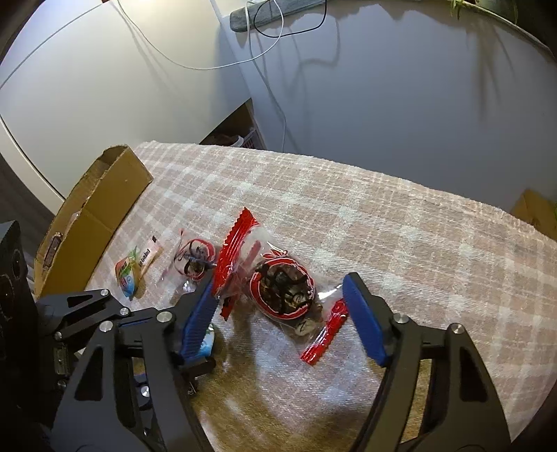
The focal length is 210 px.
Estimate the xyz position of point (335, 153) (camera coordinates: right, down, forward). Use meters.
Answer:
(0.187, -0.226, 0.691)

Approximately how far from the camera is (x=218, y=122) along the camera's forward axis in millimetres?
590

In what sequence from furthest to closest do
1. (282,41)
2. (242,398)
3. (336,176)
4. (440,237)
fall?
1. (282,41)
2. (336,176)
3. (440,237)
4. (242,398)

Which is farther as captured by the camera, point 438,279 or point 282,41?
point 282,41

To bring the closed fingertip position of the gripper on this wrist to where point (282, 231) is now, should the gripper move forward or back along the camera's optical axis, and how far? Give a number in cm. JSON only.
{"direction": "forward", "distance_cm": 2.9}

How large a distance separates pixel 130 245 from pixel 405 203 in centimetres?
27.7

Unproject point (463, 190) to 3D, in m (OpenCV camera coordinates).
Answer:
(0.565, -0.089, 0.478)

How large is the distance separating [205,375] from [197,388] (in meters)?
0.01

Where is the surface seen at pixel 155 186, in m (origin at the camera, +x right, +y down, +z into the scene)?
(-0.169, -0.045, 0.252)

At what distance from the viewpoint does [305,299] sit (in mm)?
105

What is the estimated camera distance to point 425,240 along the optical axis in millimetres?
122

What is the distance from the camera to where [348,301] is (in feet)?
0.34

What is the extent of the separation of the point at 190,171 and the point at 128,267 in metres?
0.14

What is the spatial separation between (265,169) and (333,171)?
6.6cm

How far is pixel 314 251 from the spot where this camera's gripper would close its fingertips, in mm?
30

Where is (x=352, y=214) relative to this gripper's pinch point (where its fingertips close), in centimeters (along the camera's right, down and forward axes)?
(5.2, -4.0, 2.1)

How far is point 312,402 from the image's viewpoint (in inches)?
3.45

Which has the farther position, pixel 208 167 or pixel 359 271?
pixel 208 167

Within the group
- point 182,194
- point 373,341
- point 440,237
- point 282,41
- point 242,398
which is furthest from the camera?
point 282,41

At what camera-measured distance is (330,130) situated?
0.62m

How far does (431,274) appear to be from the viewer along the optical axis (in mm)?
109

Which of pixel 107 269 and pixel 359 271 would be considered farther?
pixel 107 269

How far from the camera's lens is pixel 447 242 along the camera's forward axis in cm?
11.5

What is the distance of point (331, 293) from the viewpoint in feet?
0.40

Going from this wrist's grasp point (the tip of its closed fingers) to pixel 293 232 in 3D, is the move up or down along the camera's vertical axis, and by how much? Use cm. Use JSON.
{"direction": "up", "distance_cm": 2.7}

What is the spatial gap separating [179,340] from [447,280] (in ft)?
0.49

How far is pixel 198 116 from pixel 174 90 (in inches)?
4.41
